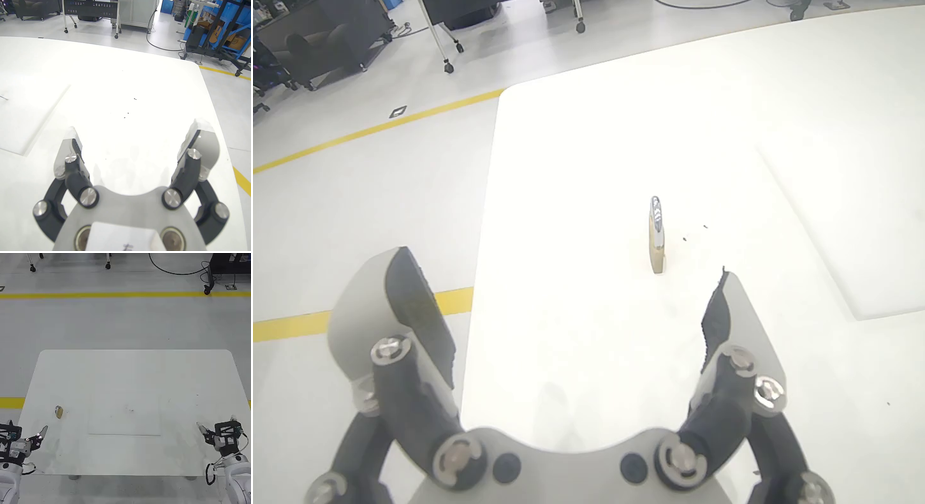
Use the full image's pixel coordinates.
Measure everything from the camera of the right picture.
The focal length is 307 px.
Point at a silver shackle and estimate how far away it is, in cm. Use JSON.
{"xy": [655, 238], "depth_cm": 23.2}
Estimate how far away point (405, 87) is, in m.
2.536
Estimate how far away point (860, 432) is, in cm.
17.7
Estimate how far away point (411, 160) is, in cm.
185.9
